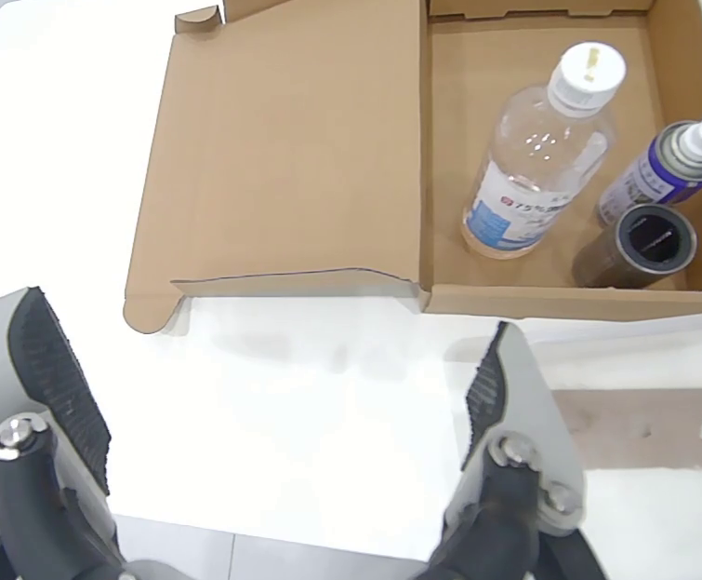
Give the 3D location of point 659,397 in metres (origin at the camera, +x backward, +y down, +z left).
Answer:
(-0.356, 0.081, -0.232)

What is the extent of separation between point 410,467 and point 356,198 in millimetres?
216

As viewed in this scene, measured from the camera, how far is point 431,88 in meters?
0.439

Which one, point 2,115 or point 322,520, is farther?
point 2,115

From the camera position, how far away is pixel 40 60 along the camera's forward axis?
498 mm

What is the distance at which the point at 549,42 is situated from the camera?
446 millimetres

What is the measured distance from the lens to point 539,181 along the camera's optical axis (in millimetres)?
276

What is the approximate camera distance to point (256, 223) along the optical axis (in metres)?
0.384

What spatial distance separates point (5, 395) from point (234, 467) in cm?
31.6

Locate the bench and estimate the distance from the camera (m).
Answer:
(42, 139), 0.466 m

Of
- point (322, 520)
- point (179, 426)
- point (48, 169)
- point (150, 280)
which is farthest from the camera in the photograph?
point (48, 169)

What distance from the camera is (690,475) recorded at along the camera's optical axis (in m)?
0.341

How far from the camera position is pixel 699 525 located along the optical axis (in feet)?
1.087

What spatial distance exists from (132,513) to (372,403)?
0.746 ft

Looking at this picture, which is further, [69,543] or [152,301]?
[152,301]

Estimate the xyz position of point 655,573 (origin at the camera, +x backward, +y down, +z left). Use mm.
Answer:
(-325, 203, -219)

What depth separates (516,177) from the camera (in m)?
0.281

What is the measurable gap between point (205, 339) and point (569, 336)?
304 millimetres
